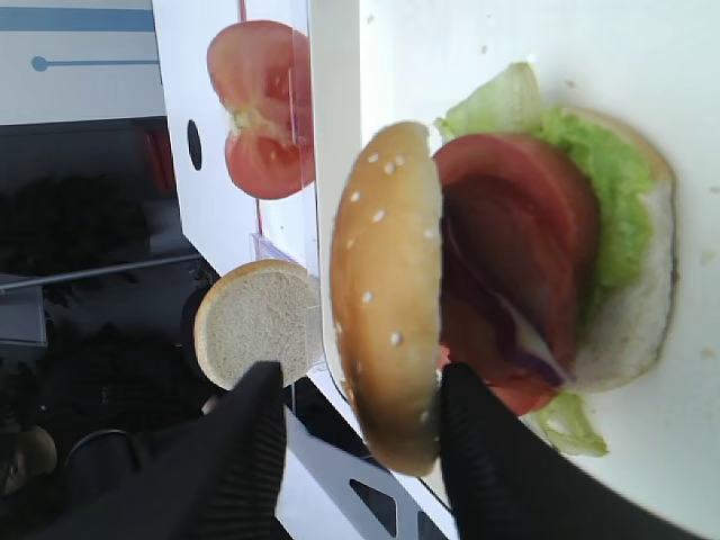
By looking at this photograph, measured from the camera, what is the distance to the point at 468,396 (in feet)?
0.325

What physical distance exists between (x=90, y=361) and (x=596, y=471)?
6.056 ft

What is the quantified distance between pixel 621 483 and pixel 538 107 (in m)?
0.125

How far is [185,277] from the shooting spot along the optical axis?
3.604 m

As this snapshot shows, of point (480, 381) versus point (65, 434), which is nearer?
point (480, 381)

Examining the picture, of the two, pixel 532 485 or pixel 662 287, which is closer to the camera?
pixel 532 485

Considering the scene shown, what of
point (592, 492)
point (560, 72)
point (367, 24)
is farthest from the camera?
point (367, 24)

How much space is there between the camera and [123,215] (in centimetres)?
331.0

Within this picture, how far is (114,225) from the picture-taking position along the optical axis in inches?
130.04

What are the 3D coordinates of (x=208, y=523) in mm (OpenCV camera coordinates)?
(-19, 33, 68)

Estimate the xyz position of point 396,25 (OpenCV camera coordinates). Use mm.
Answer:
(15, -103, 249)

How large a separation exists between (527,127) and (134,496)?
13.9cm

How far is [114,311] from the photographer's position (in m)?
3.470

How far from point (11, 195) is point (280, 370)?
351.9 centimetres

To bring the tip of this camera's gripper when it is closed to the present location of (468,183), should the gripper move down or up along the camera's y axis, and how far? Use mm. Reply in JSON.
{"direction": "up", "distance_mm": 53}

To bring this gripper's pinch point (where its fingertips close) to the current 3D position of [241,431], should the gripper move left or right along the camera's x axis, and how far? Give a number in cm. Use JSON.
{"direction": "left", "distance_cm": 1.9}

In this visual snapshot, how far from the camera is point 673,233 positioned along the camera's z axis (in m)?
0.150

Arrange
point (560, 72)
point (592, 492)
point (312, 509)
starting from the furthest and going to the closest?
point (312, 509) > point (560, 72) > point (592, 492)

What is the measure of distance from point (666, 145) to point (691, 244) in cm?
2.7

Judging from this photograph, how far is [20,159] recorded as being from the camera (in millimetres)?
3025

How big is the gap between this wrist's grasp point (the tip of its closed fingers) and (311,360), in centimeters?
25.4

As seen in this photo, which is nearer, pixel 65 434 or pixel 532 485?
pixel 532 485

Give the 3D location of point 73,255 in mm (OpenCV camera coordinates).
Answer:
(-1700, 17, 3254)

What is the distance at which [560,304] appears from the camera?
0.455 feet

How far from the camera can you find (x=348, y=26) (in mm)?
274

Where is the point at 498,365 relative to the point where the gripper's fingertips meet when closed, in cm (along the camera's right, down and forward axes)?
(3.9, -0.1, 4.0)

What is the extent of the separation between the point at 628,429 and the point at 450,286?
7.4 centimetres
